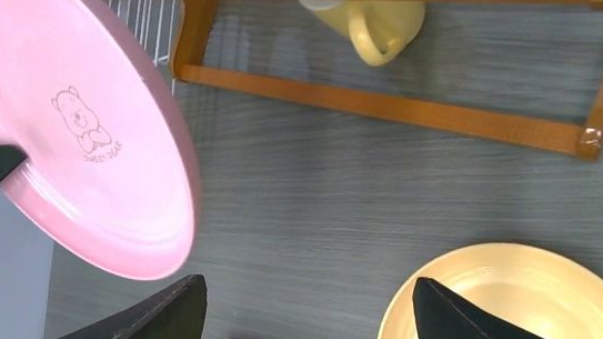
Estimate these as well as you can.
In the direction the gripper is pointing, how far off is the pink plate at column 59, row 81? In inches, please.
4.9 inches.
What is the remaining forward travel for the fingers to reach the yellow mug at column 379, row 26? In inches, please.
10.0 inches.
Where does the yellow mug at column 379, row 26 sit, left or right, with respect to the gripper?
Right.
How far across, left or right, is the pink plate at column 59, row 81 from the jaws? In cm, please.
13.4 centimeters to the left.
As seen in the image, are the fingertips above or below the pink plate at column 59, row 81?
Below.
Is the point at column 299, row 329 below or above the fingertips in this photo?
Below.
